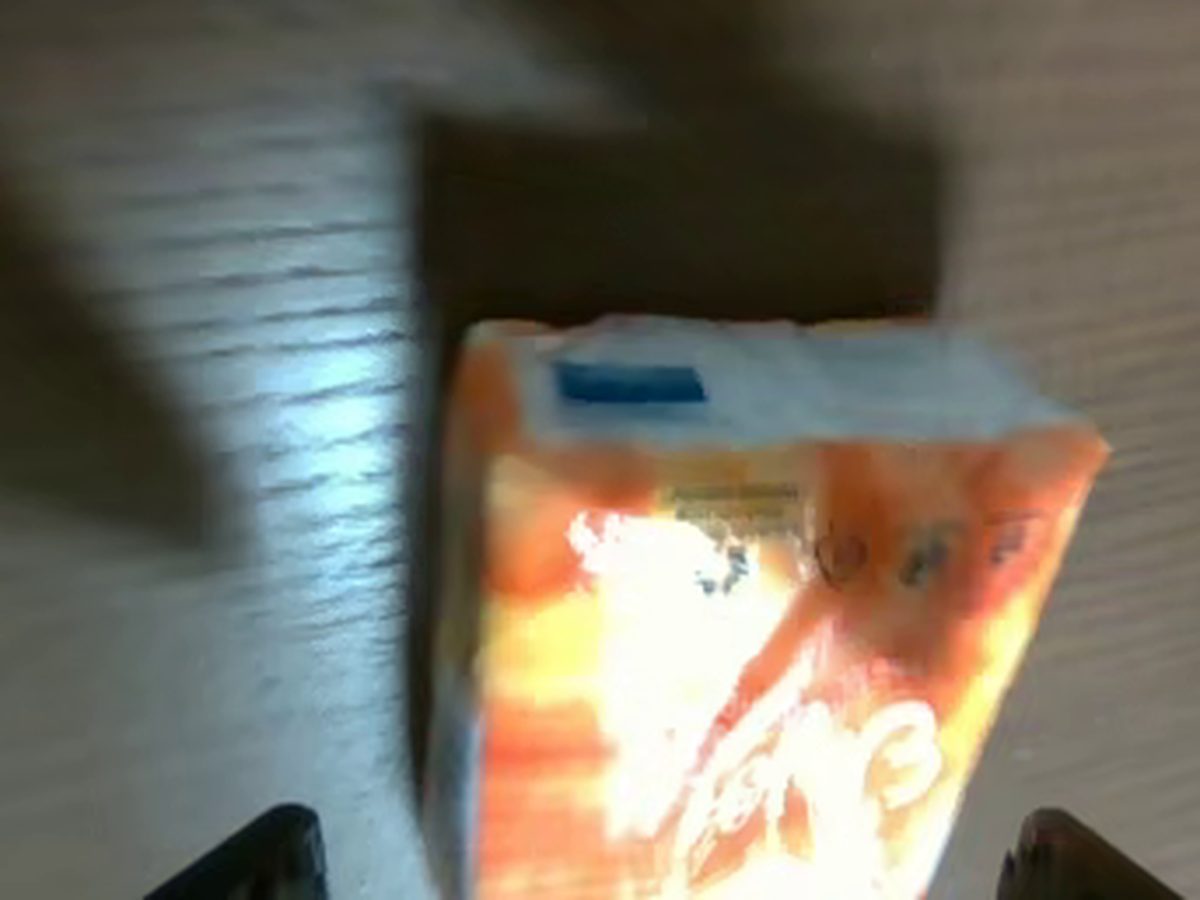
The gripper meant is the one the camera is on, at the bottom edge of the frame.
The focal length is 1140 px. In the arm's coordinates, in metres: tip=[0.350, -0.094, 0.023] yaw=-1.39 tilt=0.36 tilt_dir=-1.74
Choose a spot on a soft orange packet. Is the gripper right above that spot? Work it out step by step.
Soft orange packet: pixel (767, 502)
Where the gripper would land: (640, 858)
Error right in the picture ≈ 0.011 m
Error up in the picture ≈ 0.033 m
Picture right, in the arm's axes = (cos(yaw), sin(yaw)) = (cos(-1.39), sin(-1.39)) = (0.180, -0.984)
Picture up, in the arm's axes = (-sin(yaw), cos(yaw)) = (0.984, 0.180)
Move = error right · picture right + error up · picture up = 0.011 · (0.180, -0.984) + 0.033 · (0.984, 0.180) = (0.034, -0.005) m
New position = tip + move = (0.350, -0.094) + (0.034, -0.005) = (0.384, -0.099) m
Distance to move = √(0.034² + (-0.005)²) = 0.034 m
Lined up (within 0.02 m)? 0.034 ≥ 0.02, so no
